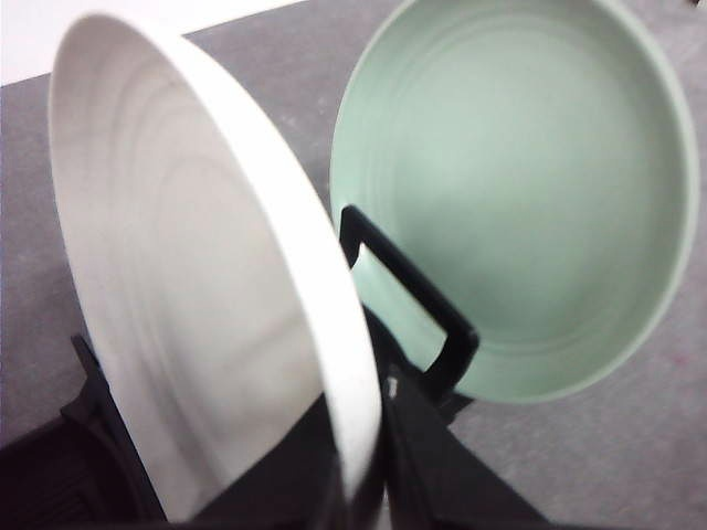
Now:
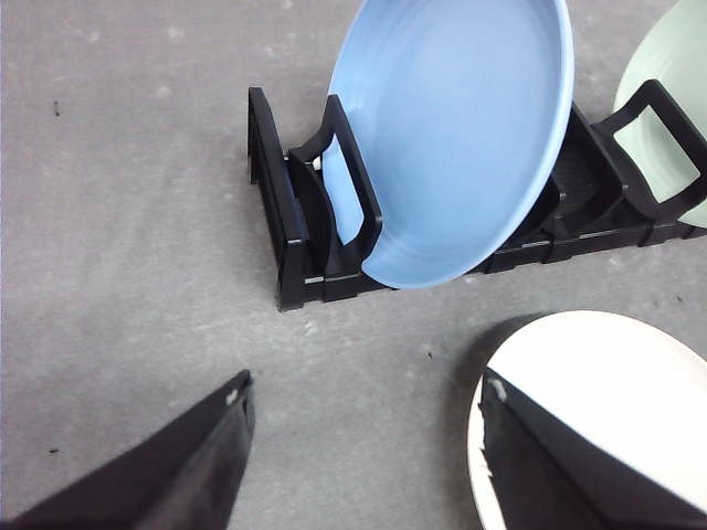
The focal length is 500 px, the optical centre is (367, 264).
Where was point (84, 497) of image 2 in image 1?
on the gripper
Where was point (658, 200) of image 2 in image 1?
[422, 367]
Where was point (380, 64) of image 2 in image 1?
out of view
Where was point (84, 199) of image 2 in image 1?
out of view
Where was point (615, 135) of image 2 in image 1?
hidden
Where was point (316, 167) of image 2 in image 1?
out of view
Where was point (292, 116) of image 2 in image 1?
out of view
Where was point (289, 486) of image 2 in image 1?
out of view
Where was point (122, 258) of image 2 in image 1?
out of view
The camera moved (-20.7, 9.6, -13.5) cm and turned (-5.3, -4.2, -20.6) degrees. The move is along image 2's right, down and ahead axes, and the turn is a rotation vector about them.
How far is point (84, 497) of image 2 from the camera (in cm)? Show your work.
Match in image 1: it moves with the camera, so can't triangulate
Estimated depth ~ 7.3 cm
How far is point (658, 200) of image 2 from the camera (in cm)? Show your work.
Match in image 1: (422, 367)
Lens distortion: small
Without the rotation = (422, 367) rotated by (5.3, 4.2, 20.6) degrees = (426, 340)
Disparity in x = 426 - 658 = -232 px
Pixels from centre = 426 - 367 = 59 px
Depth = (focal length * move right - pixels from centre * move ahead) / disparity = (500 * (-20.7) - 59 * (-13.5)) / (-232) = (-10350 - (-796.5)) / (-232) = -9553.5 / (-232) = 41.2 cm
